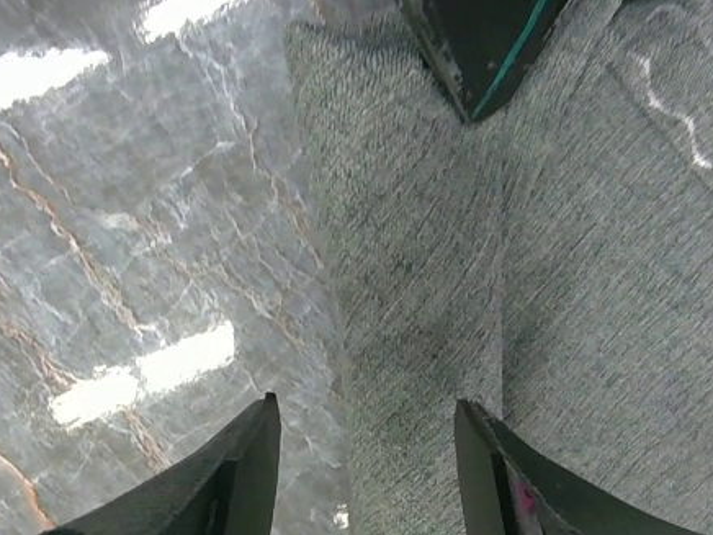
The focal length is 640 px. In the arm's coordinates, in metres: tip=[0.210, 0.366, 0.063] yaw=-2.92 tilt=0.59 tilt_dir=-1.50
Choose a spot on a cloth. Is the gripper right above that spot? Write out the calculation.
Cloth: at (627, 260)
Spot straight below the gripper: (357, 375)
Error right in the image ~ 0.085 m
Error up in the image ~ 0.026 m
Image right, in the arm's axes = (cos(yaw), sin(yaw)) = (cos(-2.92), sin(-2.92)) = (-0.976, -0.220)
Image up, in the arm's axes = (-sin(yaw), cos(yaw)) = (0.220, -0.976)
Move = error right * image right + error up * image up = 0.085 * (-0.976, -0.220) + 0.026 * (0.220, -0.976) = (-0.077, -0.044) m
Goal = tip + move = (0.210, 0.366) + (-0.077, -0.044) = (0.133, 0.322) m
Distance to move = sqrt((-0.077)**2 + (-0.044)**2) = 0.089 m
Lined up (within 0.02 m)? 0.089 >= 0.02, so no
